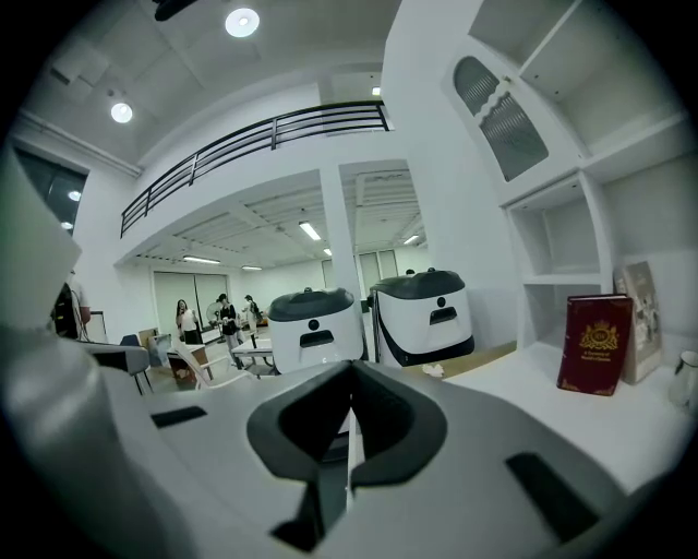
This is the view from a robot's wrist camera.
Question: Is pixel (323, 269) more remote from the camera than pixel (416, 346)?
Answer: yes

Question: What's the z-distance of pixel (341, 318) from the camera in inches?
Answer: 33.2in

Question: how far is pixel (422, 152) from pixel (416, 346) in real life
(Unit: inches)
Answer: 64.6in

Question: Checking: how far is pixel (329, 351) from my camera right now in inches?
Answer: 31.8in

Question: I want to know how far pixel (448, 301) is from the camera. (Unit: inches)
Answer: 31.8in

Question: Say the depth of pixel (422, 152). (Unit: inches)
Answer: 49.6in

